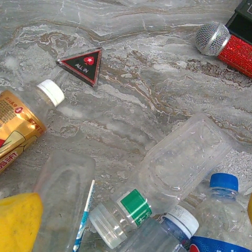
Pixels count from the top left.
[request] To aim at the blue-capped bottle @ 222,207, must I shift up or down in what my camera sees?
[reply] down
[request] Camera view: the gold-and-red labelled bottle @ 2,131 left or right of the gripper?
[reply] left
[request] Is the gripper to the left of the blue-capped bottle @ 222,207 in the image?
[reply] yes
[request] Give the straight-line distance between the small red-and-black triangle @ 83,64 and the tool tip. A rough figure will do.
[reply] about 24 centimeters
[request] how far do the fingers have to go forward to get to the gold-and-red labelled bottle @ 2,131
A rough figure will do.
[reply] about 10 centimeters
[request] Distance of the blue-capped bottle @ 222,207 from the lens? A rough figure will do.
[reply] about 20 centimeters
